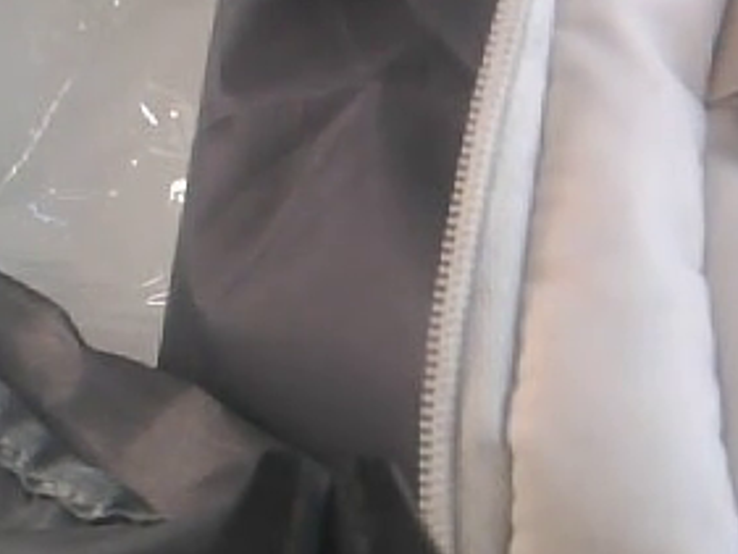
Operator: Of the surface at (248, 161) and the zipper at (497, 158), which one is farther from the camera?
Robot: the surface at (248, 161)
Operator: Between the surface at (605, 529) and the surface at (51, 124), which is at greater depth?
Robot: the surface at (51, 124)
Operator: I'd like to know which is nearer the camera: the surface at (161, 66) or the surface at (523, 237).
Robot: the surface at (523, 237)
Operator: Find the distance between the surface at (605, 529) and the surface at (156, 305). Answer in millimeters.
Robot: 225 mm
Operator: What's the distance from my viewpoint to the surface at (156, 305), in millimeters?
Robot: 363 mm
